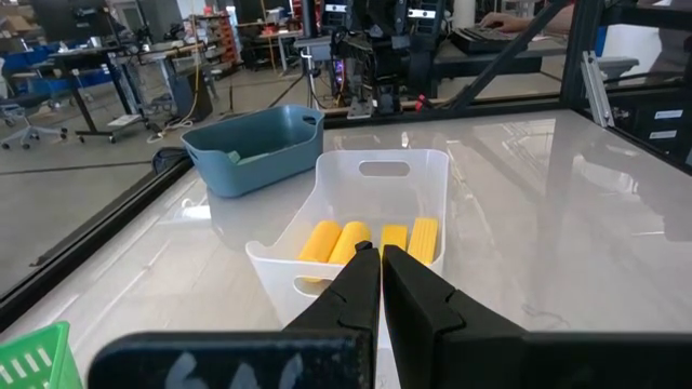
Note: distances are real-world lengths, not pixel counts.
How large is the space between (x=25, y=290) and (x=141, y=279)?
0.353 feet

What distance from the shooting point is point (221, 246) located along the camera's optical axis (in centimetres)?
36.9

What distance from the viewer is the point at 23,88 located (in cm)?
349.2

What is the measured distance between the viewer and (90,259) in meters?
0.387

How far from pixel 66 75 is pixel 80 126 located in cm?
64.7

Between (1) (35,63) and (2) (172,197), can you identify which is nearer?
(2) (172,197)

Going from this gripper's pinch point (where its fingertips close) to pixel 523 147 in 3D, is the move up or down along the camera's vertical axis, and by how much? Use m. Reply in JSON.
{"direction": "up", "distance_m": 0.099}

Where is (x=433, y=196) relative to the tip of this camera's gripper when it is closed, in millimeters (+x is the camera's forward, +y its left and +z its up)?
(281, -83, 21)

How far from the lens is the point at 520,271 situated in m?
0.336

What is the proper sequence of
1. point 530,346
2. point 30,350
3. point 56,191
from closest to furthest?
point 530,346 < point 30,350 < point 56,191

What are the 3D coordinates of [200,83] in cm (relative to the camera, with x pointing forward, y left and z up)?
(378.5, 161.5, 124.0)

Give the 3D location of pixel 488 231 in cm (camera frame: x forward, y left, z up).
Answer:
(39.3, -15.6, -3.8)

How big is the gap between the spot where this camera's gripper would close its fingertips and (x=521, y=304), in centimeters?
25.0

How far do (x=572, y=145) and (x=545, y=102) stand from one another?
20.8 cm

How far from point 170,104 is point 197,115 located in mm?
519

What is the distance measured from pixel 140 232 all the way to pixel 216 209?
93 mm

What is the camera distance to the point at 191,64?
13.118 ft

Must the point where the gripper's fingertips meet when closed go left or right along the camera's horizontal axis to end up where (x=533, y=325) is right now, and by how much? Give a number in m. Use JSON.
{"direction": "right", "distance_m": 0.141}

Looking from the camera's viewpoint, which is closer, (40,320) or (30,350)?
(30,350)

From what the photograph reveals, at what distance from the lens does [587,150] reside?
20.45 inches

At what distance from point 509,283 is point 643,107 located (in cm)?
65.2

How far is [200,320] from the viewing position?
285 millimetres

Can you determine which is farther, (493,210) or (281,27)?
(281,27)

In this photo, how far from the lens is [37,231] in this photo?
2096 millimetres

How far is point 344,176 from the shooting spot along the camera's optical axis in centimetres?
41.0

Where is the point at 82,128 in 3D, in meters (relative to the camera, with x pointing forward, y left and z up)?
(3.735, 2.874, 0.753)

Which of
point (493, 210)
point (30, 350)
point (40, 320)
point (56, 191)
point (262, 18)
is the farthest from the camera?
point (262, 18)
